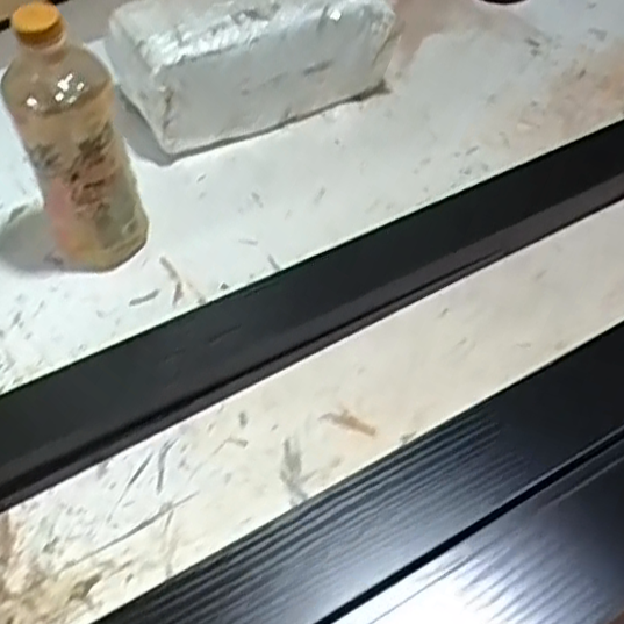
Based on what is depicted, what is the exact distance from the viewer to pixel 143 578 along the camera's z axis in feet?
1.531

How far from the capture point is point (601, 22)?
2.542 ft

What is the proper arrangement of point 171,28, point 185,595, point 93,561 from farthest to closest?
point 171,28 → point 93,561 → point 185,595

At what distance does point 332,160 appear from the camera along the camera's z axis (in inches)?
29.29

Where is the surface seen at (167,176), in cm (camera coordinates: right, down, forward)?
(-12.9, -12.1, 71.7)

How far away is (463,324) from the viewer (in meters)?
0.605

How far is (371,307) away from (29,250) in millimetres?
298

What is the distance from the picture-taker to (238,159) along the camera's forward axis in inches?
28.72

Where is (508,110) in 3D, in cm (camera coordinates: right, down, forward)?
(18.7, -19.1, 76.7)

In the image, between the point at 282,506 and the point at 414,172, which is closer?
the point at 282,506

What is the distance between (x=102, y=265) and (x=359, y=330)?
0.706 ft

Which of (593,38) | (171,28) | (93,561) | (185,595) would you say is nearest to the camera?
(185,595)

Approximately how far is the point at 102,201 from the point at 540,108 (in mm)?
425

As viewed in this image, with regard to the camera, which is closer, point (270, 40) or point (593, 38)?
point (270, 40)

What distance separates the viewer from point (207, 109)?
714 millimetres

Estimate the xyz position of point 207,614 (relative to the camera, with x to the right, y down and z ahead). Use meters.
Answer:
(-0.050, 0.143, 0.368)

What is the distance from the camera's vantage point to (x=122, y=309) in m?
0.618

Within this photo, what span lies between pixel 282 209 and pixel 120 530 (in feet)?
1.090

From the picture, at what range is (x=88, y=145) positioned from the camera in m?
0.561

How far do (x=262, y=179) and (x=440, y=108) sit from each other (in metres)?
0.194

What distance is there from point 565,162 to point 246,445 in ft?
1.232

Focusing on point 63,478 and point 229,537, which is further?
point 63,478

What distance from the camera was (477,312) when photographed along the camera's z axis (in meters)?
0.608
